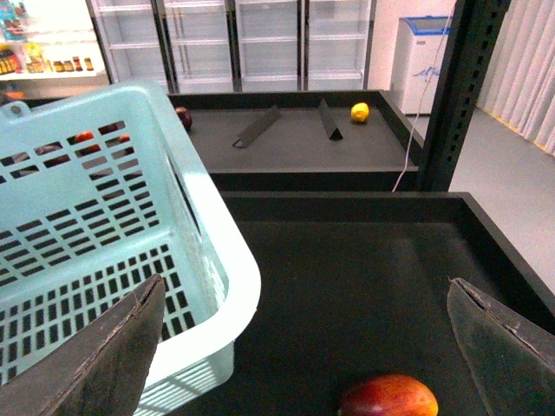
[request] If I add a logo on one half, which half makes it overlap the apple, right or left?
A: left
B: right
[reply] B: right
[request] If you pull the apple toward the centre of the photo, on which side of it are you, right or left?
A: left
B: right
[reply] A: left
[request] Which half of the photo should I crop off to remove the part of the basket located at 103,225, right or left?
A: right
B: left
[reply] B: left
